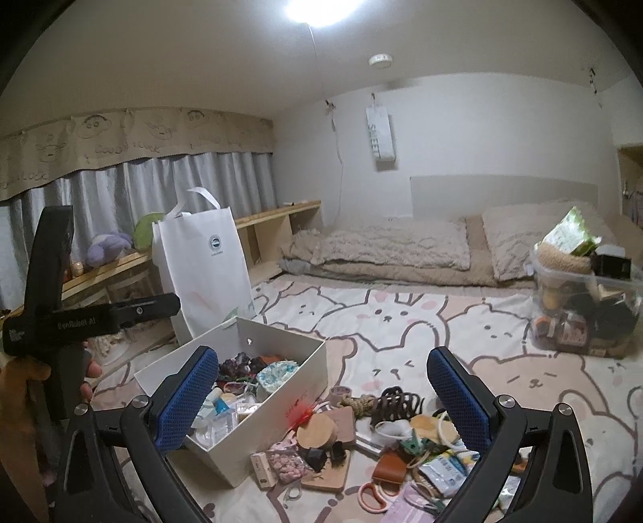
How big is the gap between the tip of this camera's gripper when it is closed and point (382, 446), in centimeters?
29.2

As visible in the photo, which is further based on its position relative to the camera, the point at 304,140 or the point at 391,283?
the point at 304,140

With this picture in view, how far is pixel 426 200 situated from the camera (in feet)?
3.895

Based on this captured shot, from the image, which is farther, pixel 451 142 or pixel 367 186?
pixel 367 186

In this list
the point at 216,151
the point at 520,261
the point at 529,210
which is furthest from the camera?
the point at 216,151

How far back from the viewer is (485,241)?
0.919 metres

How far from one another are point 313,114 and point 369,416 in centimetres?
153.9

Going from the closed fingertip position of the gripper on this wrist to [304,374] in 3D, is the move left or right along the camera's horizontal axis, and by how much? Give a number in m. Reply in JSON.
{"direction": "left", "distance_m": 0.035}

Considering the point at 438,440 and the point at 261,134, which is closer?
the point at 438,440

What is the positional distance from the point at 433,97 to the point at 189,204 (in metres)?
1.353

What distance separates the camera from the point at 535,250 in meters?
0.464

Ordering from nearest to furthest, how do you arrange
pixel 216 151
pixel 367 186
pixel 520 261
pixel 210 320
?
pixel 210 320 → pixel 520 261 → pixel 216 151 → pixel 367 186

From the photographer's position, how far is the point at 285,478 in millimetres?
269

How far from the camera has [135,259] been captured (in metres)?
0.581

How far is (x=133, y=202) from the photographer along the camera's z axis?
2.560 ft

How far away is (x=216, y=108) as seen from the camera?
40.59 inches

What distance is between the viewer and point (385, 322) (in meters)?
0.694

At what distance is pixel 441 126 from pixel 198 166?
125.8 centimetres

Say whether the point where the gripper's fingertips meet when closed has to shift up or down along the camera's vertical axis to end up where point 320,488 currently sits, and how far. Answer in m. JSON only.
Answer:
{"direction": "down", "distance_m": 0.263}

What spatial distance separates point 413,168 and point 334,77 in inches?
25.19

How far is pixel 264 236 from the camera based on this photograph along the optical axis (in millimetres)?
1333

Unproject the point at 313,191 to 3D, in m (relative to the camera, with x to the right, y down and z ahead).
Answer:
(-0.063, -0.534, 1.496)

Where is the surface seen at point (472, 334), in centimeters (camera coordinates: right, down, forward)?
(38.0, 15.0, 54.3)

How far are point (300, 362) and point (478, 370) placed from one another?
0.391m

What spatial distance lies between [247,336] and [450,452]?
51.3 centimetres

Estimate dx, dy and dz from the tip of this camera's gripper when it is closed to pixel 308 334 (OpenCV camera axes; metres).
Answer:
(-0.044, 0.129, 0.567)

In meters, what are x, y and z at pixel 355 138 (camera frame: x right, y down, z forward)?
(0.177, -0.782, 1.243)
